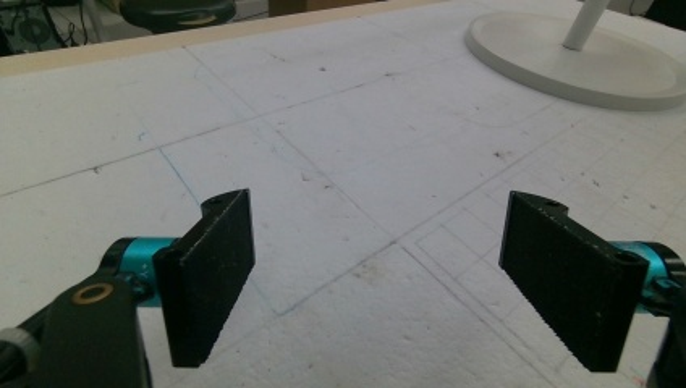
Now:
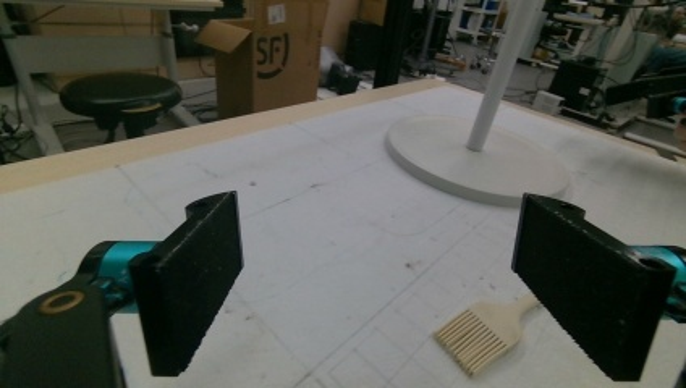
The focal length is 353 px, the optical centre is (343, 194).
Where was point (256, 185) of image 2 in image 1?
[326, 70]
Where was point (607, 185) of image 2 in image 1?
out of view
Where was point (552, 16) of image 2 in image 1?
out of view
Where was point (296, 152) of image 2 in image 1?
[367, 43]
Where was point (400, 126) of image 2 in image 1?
[483, 22]
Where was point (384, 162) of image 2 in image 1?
[464, 58]
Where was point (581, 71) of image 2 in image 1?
out of view
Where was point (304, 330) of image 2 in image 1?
[387, 203]
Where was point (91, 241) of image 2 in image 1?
[165, 109]
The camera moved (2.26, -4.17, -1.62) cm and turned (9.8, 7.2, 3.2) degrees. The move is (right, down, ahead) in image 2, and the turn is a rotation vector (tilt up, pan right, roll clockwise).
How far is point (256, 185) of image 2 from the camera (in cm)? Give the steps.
Match in image 1: (326, 70)
Lens distortion: small
Corrected for the turn = (326, 70) rotated by (-9.8, -7.2, -3.2) degrees = (278, 136)
Parallax in y = 136 - 185 = -49 px
Pixels from centre = 136 - 194 = -58 px
Depth = (focal length * move down - pixels from centre * move ahead) / parallax = (353 * (-4.17) - (-58) * (-1.62)) / (-49) = (-1472.01 - 93.96) / (-49) = -1565.97 / (-49) = 32.0 cm
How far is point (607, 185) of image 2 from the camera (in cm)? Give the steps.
Match in image 1: out of view, so can't triangulate
Depth ≈ 41.0 cm
